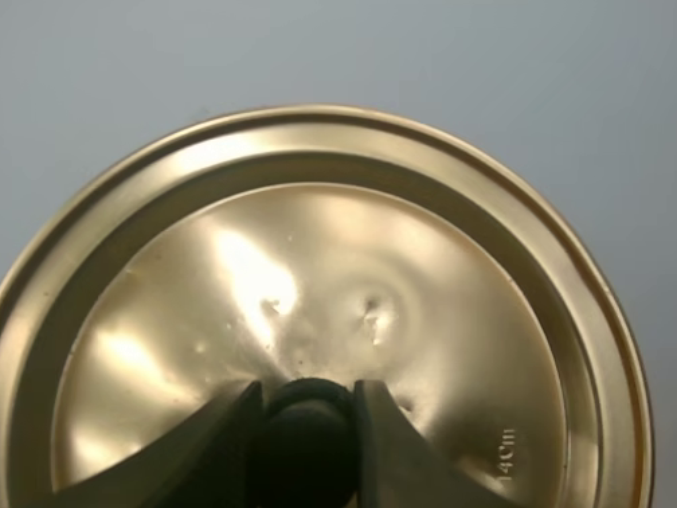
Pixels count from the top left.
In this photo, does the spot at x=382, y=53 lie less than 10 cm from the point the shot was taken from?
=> no
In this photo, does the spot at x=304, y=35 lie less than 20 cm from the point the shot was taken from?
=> no
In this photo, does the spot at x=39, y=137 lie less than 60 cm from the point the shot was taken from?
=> yes
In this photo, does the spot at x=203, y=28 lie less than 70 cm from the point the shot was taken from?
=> yes
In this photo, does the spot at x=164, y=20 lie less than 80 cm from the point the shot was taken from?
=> yes
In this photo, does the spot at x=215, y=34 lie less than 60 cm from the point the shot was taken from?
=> yes
